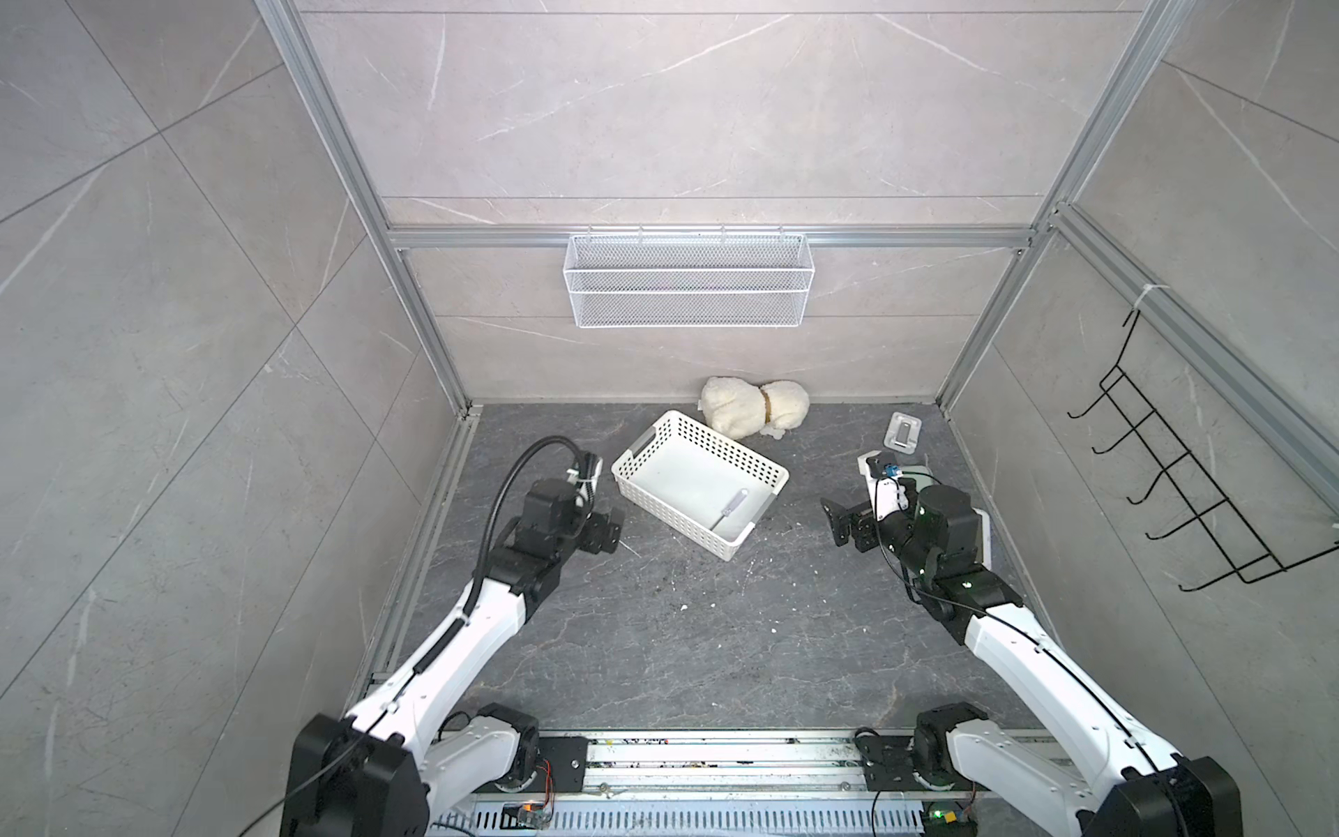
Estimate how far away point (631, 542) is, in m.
0.994
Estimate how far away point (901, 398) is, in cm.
127.6
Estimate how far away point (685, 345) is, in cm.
115.1
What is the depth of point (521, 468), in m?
0.582
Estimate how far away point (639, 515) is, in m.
1.028
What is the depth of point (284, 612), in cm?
72.9
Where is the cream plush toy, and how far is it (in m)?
(737, 408), 1.088 m
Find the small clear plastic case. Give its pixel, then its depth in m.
(904, 428), 1.162 m
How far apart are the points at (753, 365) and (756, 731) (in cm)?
75.1
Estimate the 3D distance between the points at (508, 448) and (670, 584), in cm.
49.0
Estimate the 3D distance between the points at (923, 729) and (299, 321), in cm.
105.0
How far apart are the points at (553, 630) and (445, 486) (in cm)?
43.2
